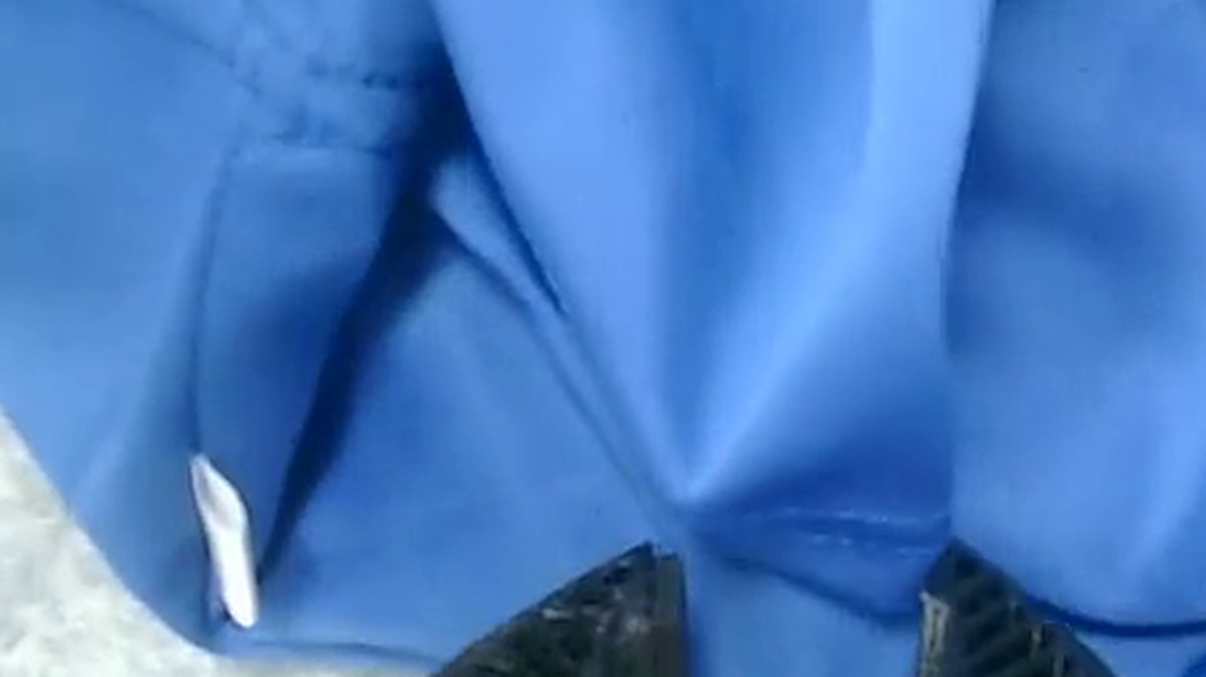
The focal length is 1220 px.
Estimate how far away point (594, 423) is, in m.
0.138
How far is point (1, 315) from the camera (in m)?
0.140
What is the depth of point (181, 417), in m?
0.138
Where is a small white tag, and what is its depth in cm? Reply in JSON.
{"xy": [221, 541], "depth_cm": 14.0}
